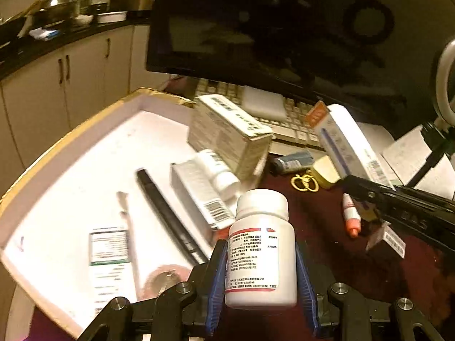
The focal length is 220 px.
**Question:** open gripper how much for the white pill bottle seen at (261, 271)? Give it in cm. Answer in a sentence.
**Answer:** The span of the white pill bottle seen at (261, 271) from edge to edge is 3.1cm.

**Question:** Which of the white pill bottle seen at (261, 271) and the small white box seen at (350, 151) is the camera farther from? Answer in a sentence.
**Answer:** Between the white pill bottle seen at (261, 271) and the small white box seen at (350, 151), the more distant from the lens is the small white box.

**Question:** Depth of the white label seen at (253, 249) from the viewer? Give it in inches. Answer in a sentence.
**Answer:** The distance between the lens and the white label seen at (253, 249) is 3.7in.

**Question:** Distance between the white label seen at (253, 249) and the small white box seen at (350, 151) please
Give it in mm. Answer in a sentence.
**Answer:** The segment joining the white label seen at (253, 249) and the small white box seen at (350, 151) has a length of 156mm.

